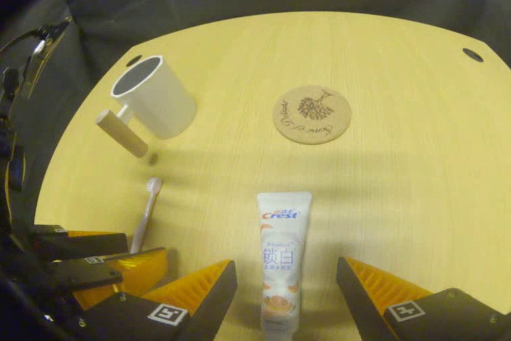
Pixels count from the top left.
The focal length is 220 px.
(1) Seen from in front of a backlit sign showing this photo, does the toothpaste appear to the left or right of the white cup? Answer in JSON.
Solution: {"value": "right"}
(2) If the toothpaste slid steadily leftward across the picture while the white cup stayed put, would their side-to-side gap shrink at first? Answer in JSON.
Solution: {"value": "yes"}
